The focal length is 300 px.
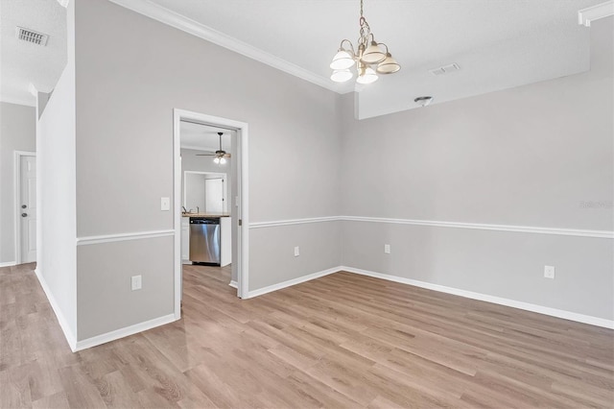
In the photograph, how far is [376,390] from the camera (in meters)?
1.96

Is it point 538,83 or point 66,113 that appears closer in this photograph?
point 66,113

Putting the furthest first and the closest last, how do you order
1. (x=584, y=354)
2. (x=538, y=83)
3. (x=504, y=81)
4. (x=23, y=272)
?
1. (x=23, y=272)
2. (x=504, y=81)
3. (x=538, y=83)
4. (x=584, y=354)

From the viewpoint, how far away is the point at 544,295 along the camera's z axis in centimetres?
325

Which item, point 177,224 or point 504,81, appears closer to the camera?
point 177,224

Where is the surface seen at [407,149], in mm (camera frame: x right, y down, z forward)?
(1445, -795, 4324)

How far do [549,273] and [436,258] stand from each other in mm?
1181

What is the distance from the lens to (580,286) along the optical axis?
9.97ft

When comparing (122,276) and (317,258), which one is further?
(317,258)

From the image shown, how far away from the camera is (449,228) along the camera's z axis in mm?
3939

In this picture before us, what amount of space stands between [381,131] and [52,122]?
4.20m

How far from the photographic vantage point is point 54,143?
329cm

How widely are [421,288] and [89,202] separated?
3.93 m

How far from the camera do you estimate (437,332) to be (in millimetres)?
2783

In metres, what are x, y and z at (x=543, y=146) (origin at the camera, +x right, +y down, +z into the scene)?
(2.56, -0.63, 3.25)

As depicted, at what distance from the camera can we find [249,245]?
3748 millimetres

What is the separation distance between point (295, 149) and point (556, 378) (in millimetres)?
3552

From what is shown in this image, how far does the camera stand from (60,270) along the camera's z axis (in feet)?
9.97

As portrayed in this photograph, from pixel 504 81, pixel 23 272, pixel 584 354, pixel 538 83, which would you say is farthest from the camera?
pixel 23 272

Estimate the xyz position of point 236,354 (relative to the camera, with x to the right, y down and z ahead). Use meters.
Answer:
(-0.56, 1.20, 2.40)

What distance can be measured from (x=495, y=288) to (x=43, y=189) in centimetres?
589

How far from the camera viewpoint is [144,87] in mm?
2848

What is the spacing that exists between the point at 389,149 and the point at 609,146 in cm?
236
